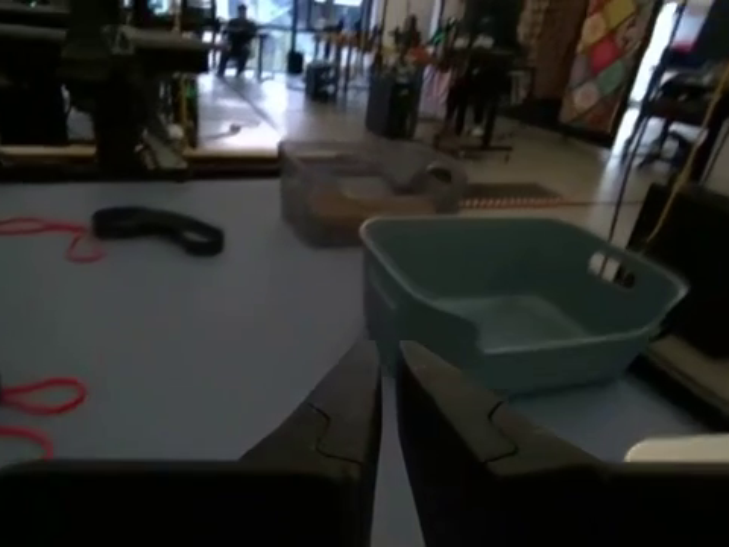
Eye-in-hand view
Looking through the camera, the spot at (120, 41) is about 55.5 cm away.
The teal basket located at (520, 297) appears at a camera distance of 45.0 cm.
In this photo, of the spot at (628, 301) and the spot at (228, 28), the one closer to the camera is the spot at (628, 301).
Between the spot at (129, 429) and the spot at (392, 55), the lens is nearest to the spot at (129, 429).
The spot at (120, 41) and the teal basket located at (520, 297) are 52.1 cm apart.
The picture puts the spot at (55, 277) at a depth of 39.6 cm.
